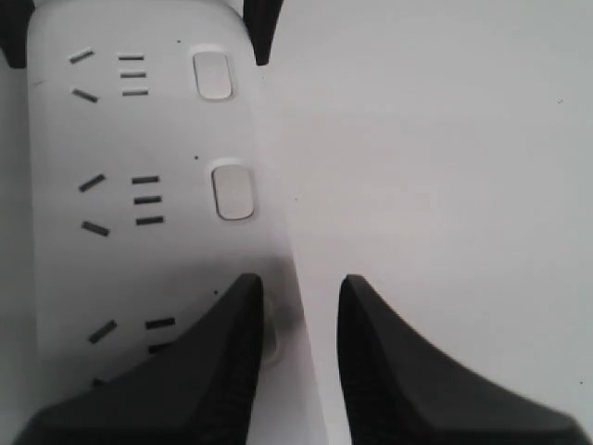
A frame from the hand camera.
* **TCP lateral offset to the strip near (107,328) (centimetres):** 5.0 to the left
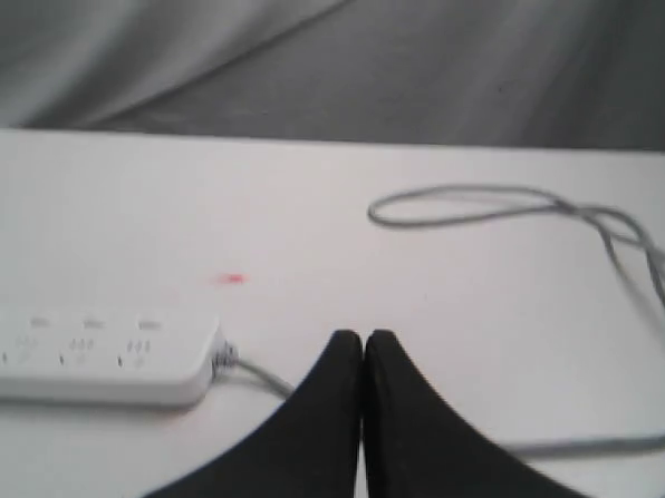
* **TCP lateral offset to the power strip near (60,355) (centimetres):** 20.1 to the left
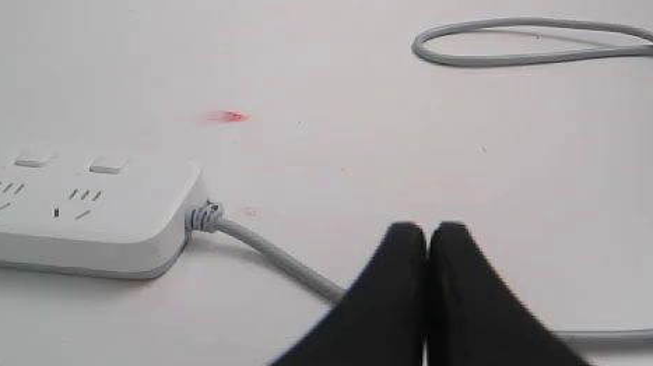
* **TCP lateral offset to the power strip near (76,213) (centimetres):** 16.9 to the left
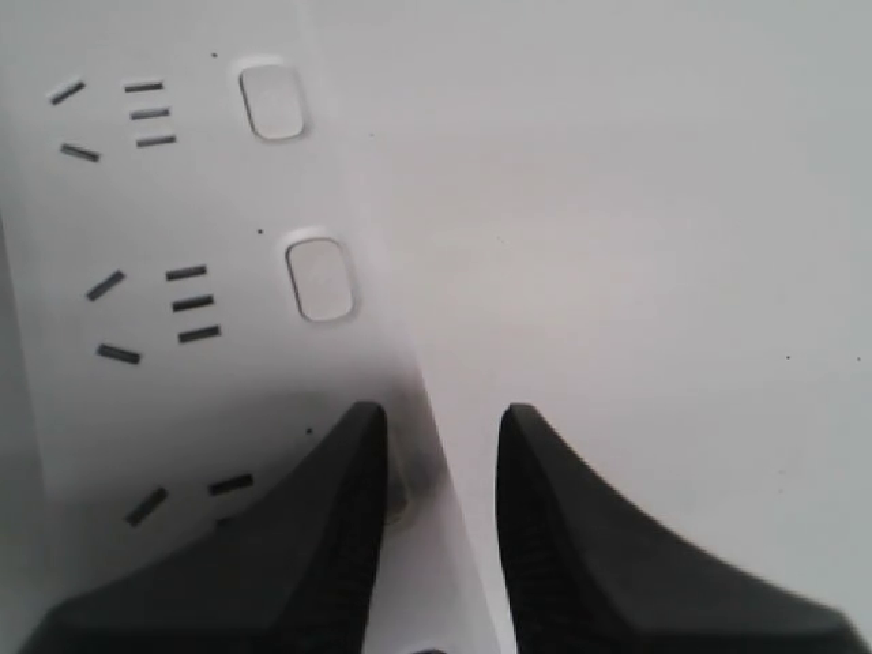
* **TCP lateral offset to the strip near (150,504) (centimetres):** 5.2 to the left
